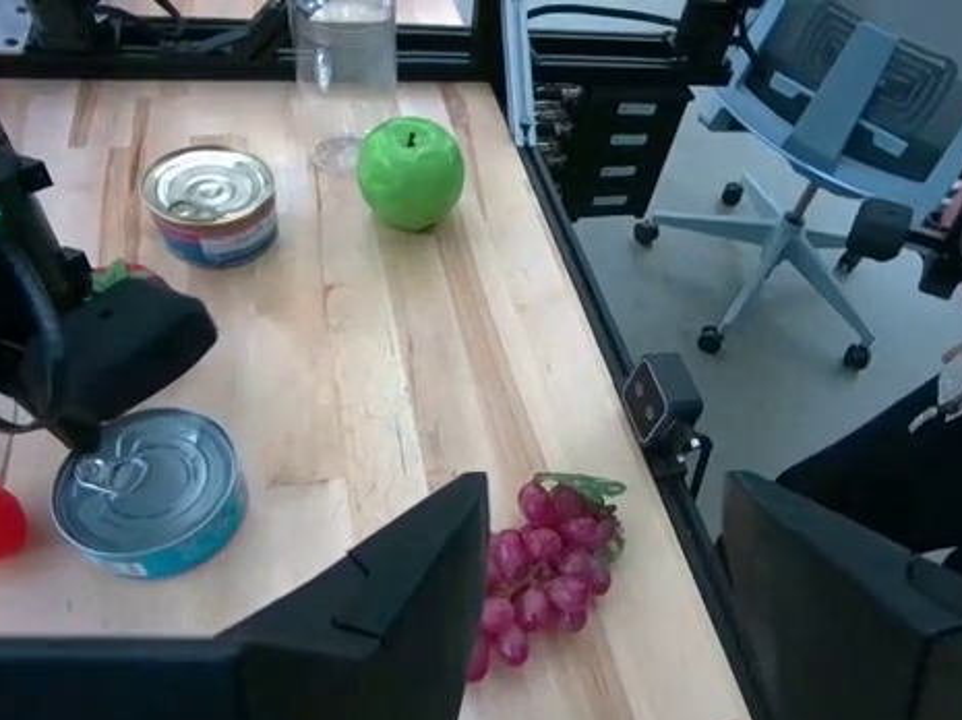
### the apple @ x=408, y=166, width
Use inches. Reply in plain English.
About 3.0 inches across.

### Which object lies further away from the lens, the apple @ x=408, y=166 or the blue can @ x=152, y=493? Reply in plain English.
The apple, I'd say.

